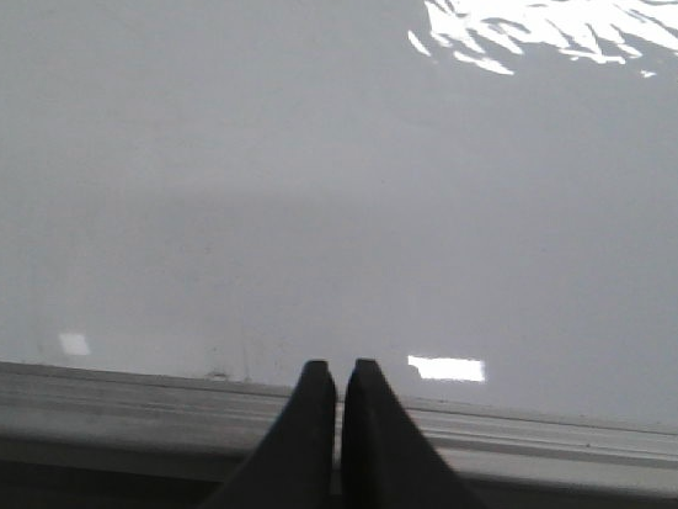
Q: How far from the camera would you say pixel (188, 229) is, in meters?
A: Pixel (188, 229) sits about 0.175 m away.
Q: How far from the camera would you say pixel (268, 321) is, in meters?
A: Pixel (268, 321) sits about 0.172 m away.
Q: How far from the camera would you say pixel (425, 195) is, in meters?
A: Pixel (425, 195) sits about 0.171 m away.
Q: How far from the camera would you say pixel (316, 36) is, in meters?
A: Pixel (316, 36) sits about 0.175 m away.
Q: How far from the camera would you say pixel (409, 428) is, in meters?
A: Pixel (409, 428) sits about 0.090 m away.
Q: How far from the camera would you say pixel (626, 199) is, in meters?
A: Pixel (626, 199) sits about 0.166 m away.
